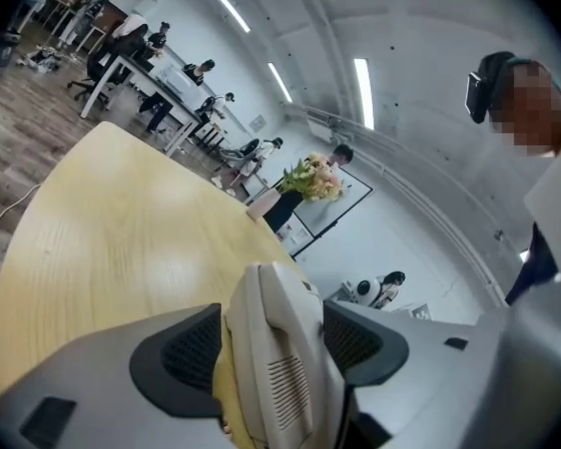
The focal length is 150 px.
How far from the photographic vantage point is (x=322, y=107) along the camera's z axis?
4064 millimetres

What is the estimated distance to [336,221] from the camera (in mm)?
1745

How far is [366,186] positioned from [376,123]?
274.3cm

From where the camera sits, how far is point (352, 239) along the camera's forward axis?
10.349 feet

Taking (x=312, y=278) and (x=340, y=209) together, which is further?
(x=312, y=278)

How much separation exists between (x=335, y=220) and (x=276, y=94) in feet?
18.58

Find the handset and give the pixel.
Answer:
(302,320)

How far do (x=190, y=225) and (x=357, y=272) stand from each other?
3.31 metres

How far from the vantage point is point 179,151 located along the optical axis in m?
2.51

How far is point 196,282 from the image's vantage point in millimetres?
153

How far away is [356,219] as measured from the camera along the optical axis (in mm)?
3253

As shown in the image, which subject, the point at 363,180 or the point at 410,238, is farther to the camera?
the point at 363,180

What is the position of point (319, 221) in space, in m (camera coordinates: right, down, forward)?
(0.479, -0.033, 1.853)

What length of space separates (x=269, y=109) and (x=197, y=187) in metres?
6.45

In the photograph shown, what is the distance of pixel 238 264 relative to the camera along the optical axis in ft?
0.83

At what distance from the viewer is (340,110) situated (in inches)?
129.09

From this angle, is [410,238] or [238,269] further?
[410,238]

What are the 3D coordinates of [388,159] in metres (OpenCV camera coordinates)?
(2.679, -1.633, 3.202)
